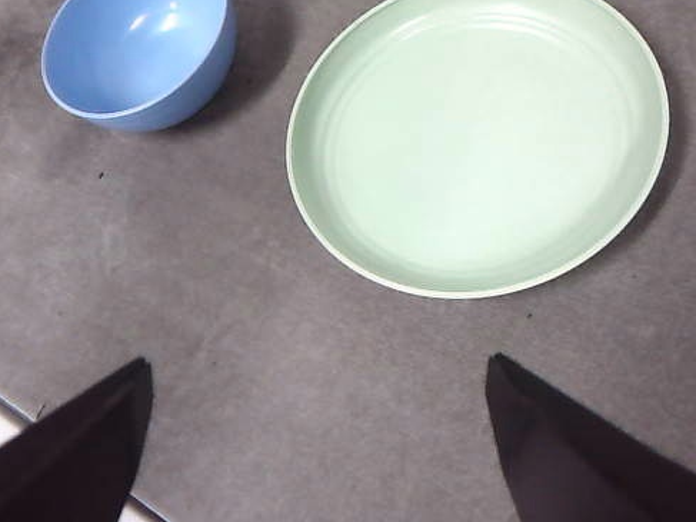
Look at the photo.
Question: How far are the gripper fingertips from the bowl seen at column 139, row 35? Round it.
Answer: 41 cm

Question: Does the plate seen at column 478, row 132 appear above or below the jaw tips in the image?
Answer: Above

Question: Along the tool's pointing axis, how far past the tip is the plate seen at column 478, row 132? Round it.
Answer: 26 cm

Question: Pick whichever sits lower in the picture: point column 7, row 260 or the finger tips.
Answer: The finger tips

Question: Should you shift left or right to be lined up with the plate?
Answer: Right

